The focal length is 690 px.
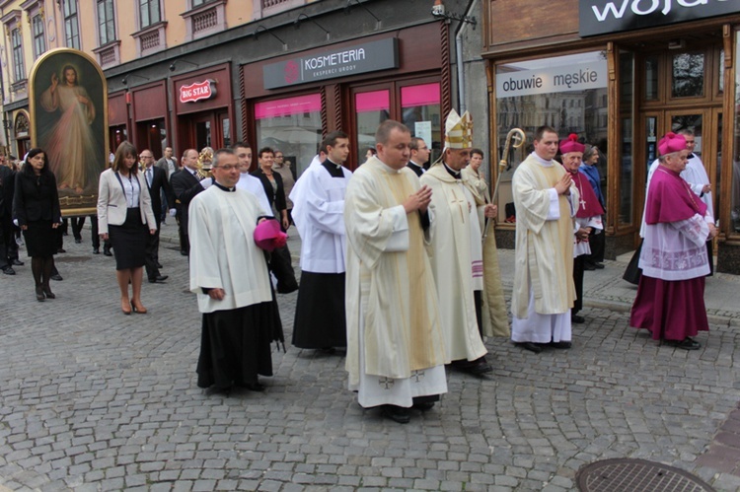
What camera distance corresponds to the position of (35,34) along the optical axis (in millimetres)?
27797

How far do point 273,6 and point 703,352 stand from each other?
39.3ft

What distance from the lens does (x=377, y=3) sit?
1275 cm

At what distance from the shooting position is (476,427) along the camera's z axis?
4.34 meters

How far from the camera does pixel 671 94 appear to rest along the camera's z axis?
10.1m

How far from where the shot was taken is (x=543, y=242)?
231 inches

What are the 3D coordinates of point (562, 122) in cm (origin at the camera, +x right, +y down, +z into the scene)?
(295, -189, 1062)

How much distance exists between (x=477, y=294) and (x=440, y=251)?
870 millimetres

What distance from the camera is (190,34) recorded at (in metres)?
17.7

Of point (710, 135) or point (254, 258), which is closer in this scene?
point (254, 258)

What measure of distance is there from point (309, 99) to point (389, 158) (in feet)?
35.9

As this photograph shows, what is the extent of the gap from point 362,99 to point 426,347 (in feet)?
33.0

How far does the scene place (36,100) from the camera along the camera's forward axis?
37.0 ft

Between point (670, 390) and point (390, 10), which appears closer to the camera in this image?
point (670, 390)

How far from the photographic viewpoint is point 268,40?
1530 centimetres

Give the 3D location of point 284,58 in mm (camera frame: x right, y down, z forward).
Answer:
(-1837, -4035, 14930)

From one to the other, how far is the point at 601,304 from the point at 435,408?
3.58 metres

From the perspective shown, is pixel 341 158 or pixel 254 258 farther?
pixel 341 158

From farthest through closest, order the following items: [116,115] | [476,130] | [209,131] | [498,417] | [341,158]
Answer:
[116,115]
[209,131]
[476,130]
[341,158]
[498,417]

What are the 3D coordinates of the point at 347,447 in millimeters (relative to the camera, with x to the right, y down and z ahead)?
(-131, 1183, 4078)

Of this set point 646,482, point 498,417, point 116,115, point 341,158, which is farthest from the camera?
point 116,115

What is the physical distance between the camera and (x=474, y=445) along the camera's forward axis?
4078mm

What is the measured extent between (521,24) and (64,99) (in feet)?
24.7
